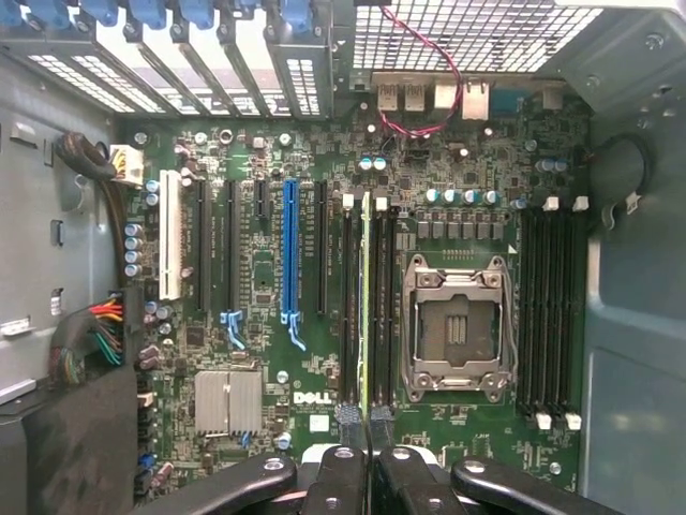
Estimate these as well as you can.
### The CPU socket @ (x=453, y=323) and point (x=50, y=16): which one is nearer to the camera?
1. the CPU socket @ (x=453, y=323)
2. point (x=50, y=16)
2

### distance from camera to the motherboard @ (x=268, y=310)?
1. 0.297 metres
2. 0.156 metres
1

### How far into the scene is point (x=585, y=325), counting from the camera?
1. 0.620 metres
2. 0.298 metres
2

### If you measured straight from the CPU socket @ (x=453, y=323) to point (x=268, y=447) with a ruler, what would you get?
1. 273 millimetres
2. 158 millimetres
2

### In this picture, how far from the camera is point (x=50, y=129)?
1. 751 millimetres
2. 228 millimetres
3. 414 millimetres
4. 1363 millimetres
2

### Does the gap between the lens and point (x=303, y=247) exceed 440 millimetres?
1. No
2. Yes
1

